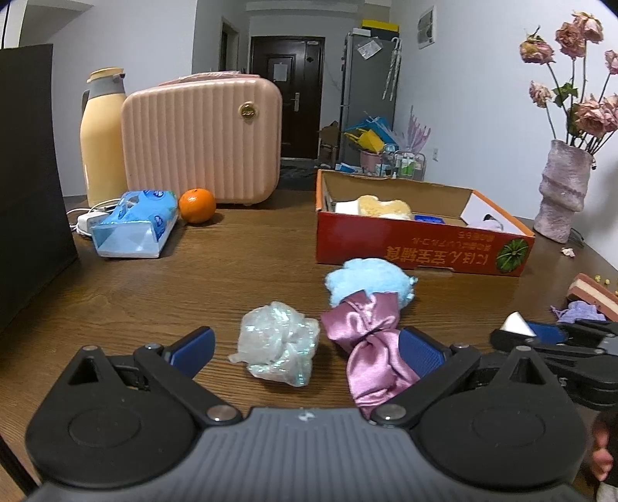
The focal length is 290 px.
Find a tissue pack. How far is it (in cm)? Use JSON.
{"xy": [138, 229], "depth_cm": 32.9}
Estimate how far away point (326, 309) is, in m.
0.290
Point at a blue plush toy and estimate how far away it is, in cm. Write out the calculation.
Position in the image: (370, 274)
Edge pixels: (325, 282), (414, 284)
Span in pixels = √((414 - 325)² + (284 - 282)²) = 89 px
Real span ≈ 9.3 cm
Distance = focal length · real span / span in pixels = 290 · 9.3 / 89 = 30.3 cm
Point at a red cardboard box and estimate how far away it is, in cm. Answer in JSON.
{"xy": [410, 245], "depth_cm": 34.3}
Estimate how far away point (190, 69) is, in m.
2.070
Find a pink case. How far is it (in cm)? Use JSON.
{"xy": [202, 133], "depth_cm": 44.1}
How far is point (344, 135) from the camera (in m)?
2.786
